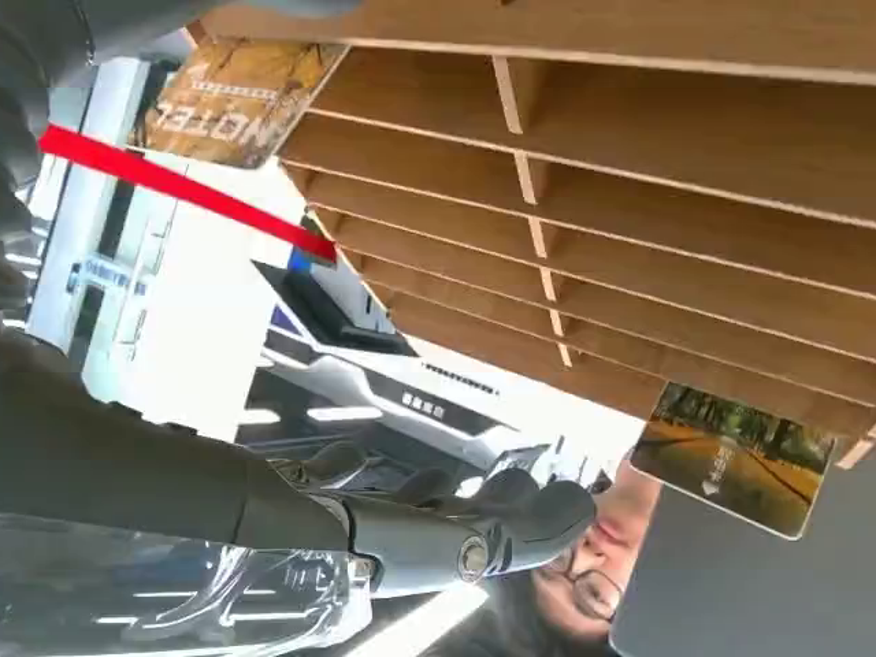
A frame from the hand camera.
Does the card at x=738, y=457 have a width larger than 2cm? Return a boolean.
True
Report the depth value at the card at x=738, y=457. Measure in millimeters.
I'd say 199mm.
